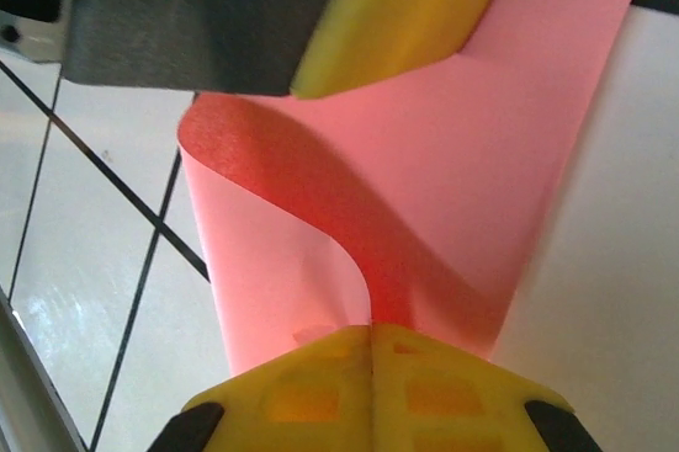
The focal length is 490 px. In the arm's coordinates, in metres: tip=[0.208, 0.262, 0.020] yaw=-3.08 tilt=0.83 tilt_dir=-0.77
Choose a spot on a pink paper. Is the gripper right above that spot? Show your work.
Pink paper: pixel (426, 169)
Spot straight below the gripper: (402, 339)
Offset right in the image ≈ 0.009 m
Offset up in the image ≈ 0.035 m
Image right, in the arm's axes = (cos(yaw), sin(yaw)) = (cos(-3.08), sin(-3.08)) = (-0.998, -0.062)
Image up, in the arm's axes = (-sin(yaw), cos(yaw)) = (0.062, -0.998)
Move = offset right × image right + offset up × image up = 0.009 × (-0.998, -0.062) + 0.035 × (0.062, -0.998) = (-0.007, -0.035) m
Goal = tip + move = (0.208, 0.262) + (-0.007, -0.035) = (0.201, 0.227) m
Length of the move = √((-0.007)² + (-0.035)²) = 0.036 m
Lined up (within 0.02 m)? 0.036 ≥ 0.02, so no
